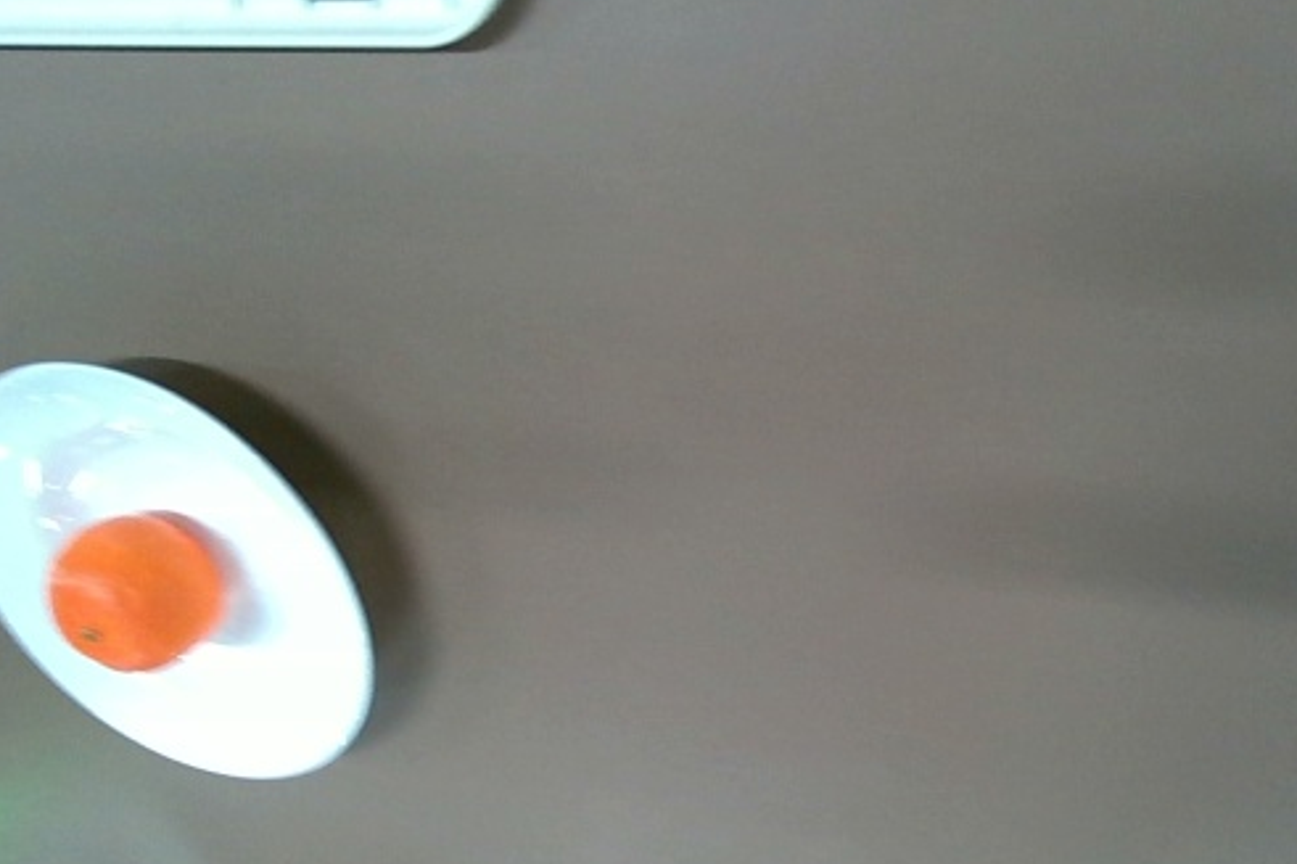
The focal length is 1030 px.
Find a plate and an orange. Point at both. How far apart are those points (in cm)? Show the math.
Plate: at (62, 450), depth ≈ 46.6 cm
Orange: at (138, 587), depth ≈ 45.3 cm
Difference in the image plane ≈ 7.6 cm
Depth difference = 46.6 - 45.3 = 1.3 cm
Total distance = √(difference in the image plane² + depth difference²) = √(7.6² + 1.3²) = 7.7 cm
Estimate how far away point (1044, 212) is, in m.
0.321
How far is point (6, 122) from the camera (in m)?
0.412
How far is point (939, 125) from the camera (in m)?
0.317
